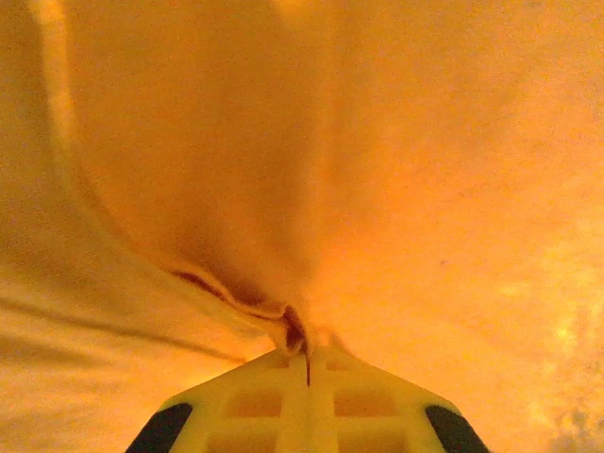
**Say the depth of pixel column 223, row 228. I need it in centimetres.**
10.0 centimetres.

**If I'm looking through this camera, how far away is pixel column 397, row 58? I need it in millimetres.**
95 millimetres.

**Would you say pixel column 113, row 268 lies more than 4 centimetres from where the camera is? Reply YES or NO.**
YES.

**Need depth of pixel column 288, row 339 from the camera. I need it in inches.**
4.2 inches.

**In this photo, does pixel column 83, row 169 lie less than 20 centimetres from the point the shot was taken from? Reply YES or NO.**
YES.

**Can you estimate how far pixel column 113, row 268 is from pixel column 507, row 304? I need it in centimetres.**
15.9 centimetres.

